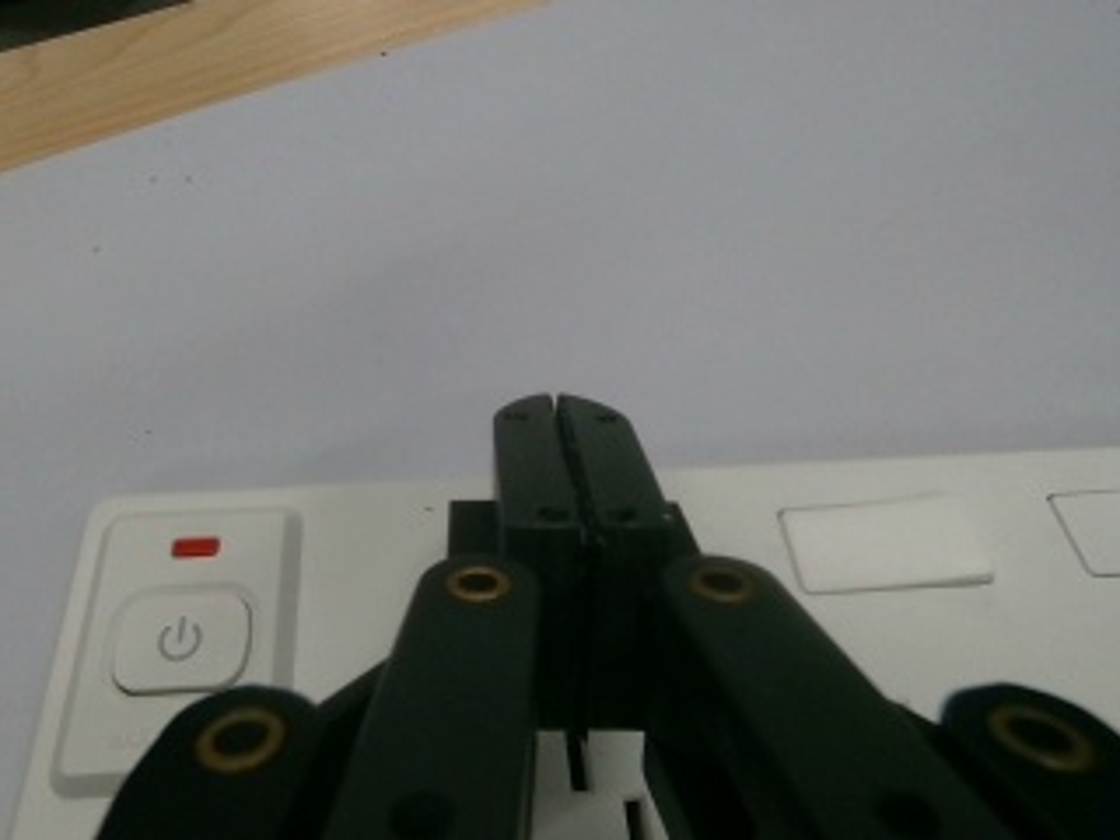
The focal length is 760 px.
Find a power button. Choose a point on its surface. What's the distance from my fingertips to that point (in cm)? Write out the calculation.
Where the fingertips would meet: pixel (541, 470), depth ≈ 11.4 cm
Power button: pixel (183, 624), depth ≈ 10.3 cm
Forward = object depth − fingertip depth = 10.3 − 11.4 = -1.1 cm
Right of the fingertips ≈ -4.9 cm
Down from the fingertips ≈ 2.0 cm
Distance = √(forward² + right² + down²) = √((-1.1)² + (-4.9)² + 2.0²) = 5.4 cm
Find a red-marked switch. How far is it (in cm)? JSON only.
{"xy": [190, 547], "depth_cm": 10.9}
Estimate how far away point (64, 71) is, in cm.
25.3
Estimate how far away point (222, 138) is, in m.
0.20
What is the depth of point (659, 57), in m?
0.23
